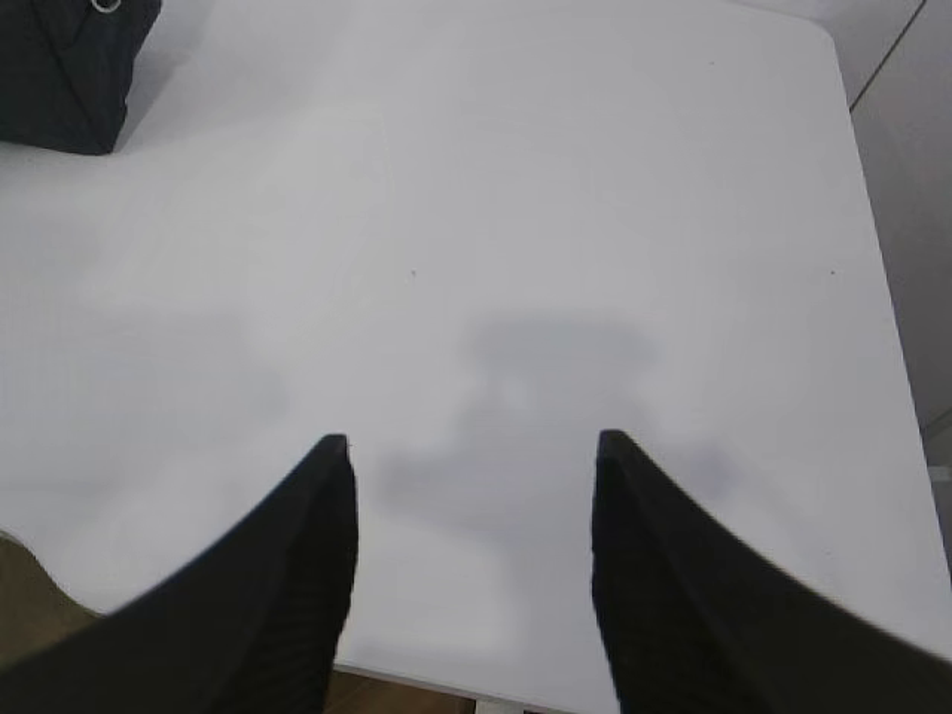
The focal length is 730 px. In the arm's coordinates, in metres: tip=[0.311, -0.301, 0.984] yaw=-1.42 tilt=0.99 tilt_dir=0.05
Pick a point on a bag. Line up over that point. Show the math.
Bag: at (67, 51)
Spot straight below the gripper: (379, 669)
Gap right in the picture ≈ -0.184 m
Gap up in the picture ≈ 0.290 m
Picture right, in the arm's axes = (cos(yaw), sin(yaw)) = (cos(-1.42), sin(-1.42)) = (0.150, -0.989)
Picture up, in the arm's axes = (-sin(yaw), cos(yaw)) = (0.989, 0.150)
Move = gap right × picture right + gap up × picture up = -0.184 × (0.150, -0.989) + 0.290 × (0.989, 0.150) = (0.259, 0.225) m
Goal = tip + move = (0.311, -0.301) + (0.259, 0.225) = (0.570, -0.076) m
Length of the move = √(0.259² + 0.225²) = 0.343 m
Lined up before moving (within 0.02 m)? 0.343 ≥ 0.02, so no
